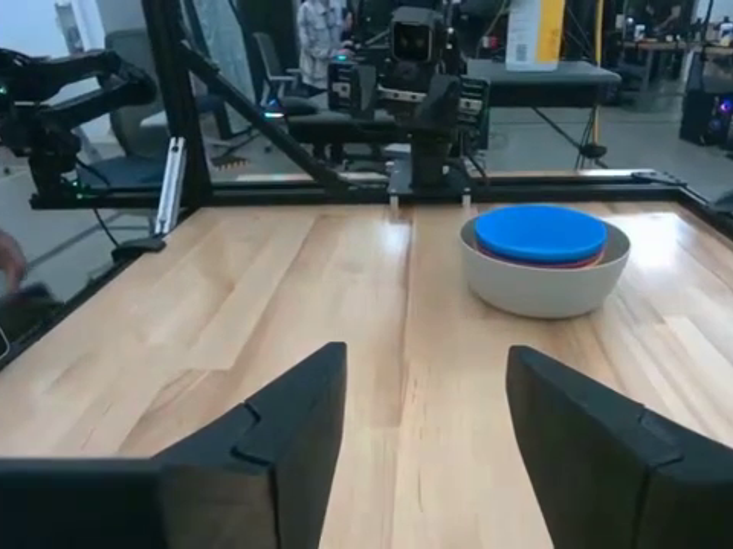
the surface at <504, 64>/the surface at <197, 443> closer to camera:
the surface at <197, 443>
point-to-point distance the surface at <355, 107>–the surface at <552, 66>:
65 centimeters
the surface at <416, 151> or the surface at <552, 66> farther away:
the surface at <552, 66>
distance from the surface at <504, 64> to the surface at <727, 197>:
59 centimeters
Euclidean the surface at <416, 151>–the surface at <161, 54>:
38 centimeters
